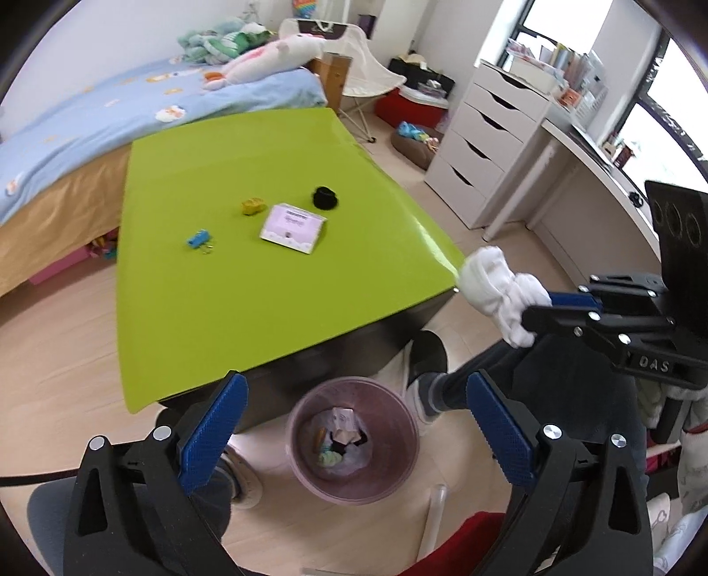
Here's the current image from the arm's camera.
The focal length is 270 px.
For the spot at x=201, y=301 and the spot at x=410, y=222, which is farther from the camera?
The spot at x=410, y=222
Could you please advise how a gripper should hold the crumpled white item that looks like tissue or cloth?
Gently, with a light pinch.
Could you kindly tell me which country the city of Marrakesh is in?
Morocco.
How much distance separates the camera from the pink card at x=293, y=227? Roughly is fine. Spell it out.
Thirty-one centimetres
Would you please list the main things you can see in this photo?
I can see a green-topped table, a bed with blue bedding, a white drawer unit, a round bin, a few small items and black gripper arms.
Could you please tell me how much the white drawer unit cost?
Sorry, the photo can't show that.
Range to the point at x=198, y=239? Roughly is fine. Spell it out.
Twenty-eight centimetres
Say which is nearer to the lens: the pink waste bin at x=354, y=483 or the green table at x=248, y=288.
The green table
